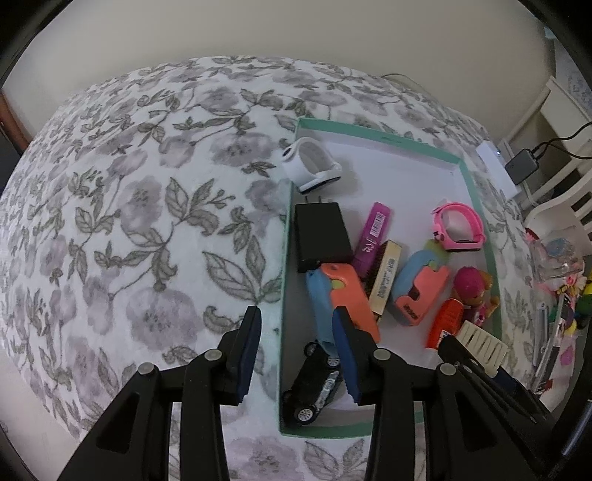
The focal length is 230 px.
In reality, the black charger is 0.042 meters wide.
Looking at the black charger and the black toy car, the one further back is the black charger.
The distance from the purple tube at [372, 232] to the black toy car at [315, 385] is 0.136 meters.
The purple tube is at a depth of 0.196 meters.
